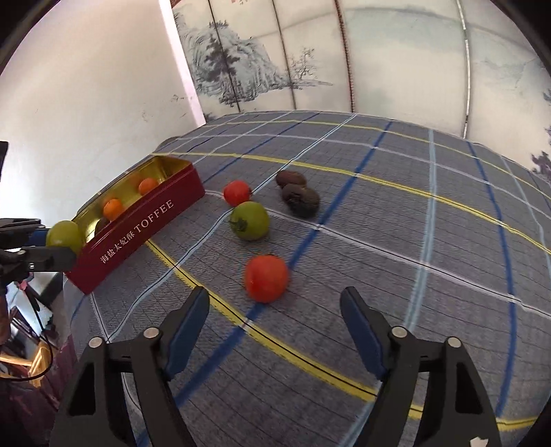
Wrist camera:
How far do you reckon the red tomato at (267, 272) is from the yellow-green fruit at (249, 219)?
A. 5.0 inches B. 0.5 inches C. 2.3 inches D. 1.0 inches
C.

For a two-finger grasp, how wide is the red tomato at (267, 272)?
1.2 inches

Edge to edge, how wide is the yellow-green fruit at (249, 219)?
A. 0.6 inches B. 2.1 inches C. 0.9 inches D. 1.4 inches
D.

Figure out whether the red tomato at (267, 272) or the yellow-green fruit at (249, 219) is nearer the camera.
A. the yellow-green fruit B. the red tomato
B.

